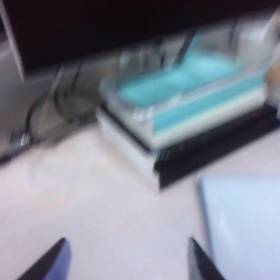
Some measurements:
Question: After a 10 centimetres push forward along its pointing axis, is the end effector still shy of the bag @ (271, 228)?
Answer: yes

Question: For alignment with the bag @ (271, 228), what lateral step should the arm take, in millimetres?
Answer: right 156 millimetres

